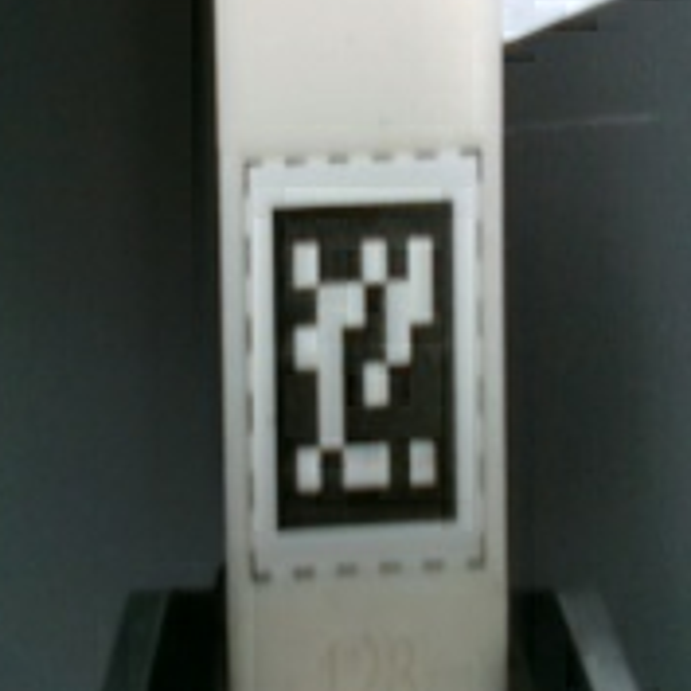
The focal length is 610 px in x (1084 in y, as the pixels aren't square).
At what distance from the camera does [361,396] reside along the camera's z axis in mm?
68

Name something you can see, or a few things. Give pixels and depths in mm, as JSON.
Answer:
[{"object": "black-and-white square tag", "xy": [365, 365], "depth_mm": 67}]

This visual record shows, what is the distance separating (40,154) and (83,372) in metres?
0.02

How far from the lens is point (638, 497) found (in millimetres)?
100

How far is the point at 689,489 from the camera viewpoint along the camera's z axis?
0.10 metres

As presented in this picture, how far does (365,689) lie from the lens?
7.0cm

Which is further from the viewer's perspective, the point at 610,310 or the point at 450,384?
the point at 610,310

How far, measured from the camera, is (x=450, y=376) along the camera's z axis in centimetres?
6.9

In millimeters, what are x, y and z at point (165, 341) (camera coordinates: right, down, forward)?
(-29, 0, 100)

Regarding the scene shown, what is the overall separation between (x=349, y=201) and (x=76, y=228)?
59mm

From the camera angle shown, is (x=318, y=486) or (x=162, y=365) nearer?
(x=318, y=486)

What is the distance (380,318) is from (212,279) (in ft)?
0.14

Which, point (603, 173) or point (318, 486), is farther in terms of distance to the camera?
point (603, 173)

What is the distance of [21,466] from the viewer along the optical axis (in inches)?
4.00

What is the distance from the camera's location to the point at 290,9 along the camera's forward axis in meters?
0.06

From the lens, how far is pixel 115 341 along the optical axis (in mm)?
100

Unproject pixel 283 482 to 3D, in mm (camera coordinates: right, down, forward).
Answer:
(-7, 8, 68)

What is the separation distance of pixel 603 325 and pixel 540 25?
2.8cm
